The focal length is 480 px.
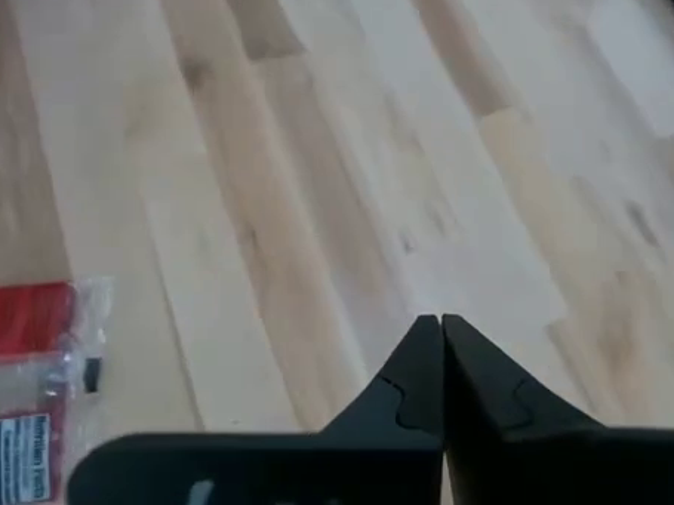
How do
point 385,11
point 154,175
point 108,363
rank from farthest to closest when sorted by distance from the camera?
point 385,11 > point 154,175 > point 108,363

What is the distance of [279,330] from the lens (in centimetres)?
26.9

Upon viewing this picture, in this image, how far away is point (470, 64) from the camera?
34.5cm

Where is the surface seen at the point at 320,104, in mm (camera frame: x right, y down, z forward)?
(-10, -99, 324)

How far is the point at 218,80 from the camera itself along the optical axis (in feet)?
1.068

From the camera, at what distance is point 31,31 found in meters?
0.329

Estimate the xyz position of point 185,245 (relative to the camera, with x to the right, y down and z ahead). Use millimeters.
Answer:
(-85, -4, 284)

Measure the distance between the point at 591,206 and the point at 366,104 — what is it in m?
0.168

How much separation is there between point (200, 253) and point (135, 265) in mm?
35

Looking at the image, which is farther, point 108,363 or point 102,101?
point 102,101

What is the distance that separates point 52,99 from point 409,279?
24.5 cm

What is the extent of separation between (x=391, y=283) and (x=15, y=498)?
208 millimetres

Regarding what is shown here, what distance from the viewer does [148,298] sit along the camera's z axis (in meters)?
0.272

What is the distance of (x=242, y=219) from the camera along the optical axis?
29.2 cm

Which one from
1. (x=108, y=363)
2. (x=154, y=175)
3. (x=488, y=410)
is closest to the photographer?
(x=488, y=410)

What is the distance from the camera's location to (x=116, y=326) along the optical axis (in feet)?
0.871

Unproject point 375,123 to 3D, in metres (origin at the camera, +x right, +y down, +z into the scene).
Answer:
(0.027, -0.086, 0.321)

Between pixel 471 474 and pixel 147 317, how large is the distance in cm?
23.1

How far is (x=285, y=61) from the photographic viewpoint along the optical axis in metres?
0.335

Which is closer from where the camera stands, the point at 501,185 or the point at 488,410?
the point at 488,410

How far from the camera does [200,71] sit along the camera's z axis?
327 millimetres

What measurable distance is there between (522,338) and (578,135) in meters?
0.159
